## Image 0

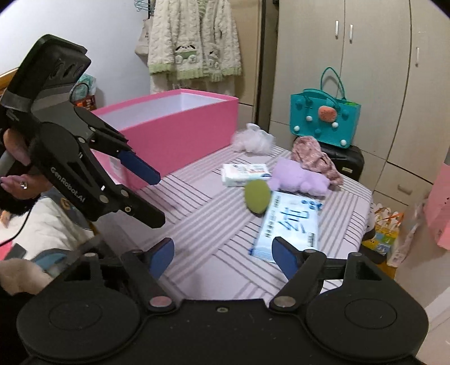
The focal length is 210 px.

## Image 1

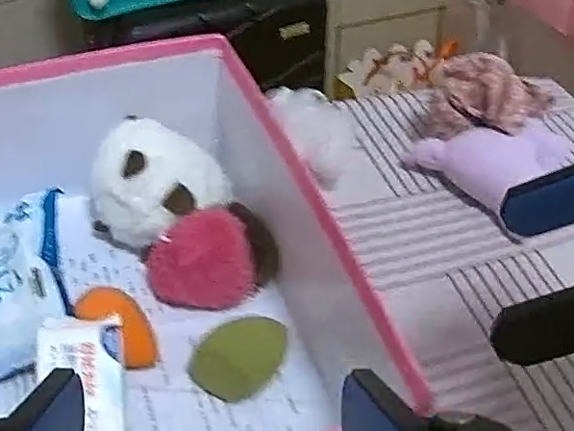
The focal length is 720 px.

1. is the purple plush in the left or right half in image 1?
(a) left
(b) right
b
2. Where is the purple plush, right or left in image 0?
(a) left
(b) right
b
